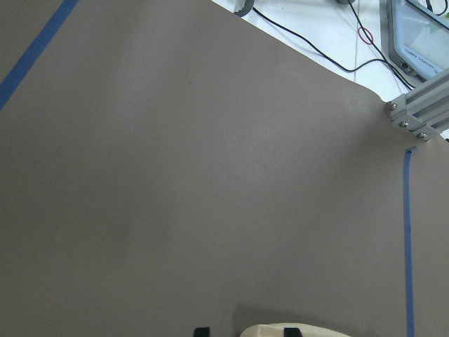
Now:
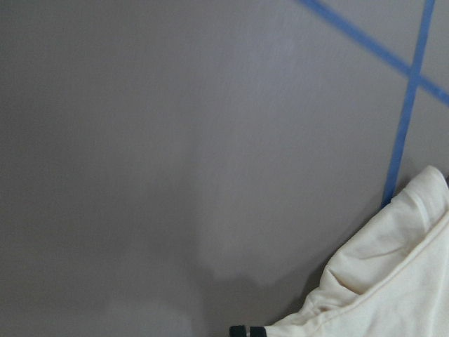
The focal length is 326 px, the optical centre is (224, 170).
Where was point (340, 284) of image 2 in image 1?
out of view
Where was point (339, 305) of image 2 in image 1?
out of view
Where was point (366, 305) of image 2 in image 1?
out of view
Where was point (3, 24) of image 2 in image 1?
out of view
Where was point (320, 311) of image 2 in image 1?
out of view
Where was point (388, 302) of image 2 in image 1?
out of view
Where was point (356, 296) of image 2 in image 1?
out of view
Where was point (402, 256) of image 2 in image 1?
out of view
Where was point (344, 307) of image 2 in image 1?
out of view
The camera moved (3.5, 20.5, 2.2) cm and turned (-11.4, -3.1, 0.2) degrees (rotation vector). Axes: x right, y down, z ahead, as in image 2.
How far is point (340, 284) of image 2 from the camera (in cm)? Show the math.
Match in image 1: out of view, so can't triangulate
Depth by eye ~ 23.3 cm
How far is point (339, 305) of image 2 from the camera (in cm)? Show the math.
Match in image 1: out of view, so can't triangulate
Depth by eye ~ 22.0 cm
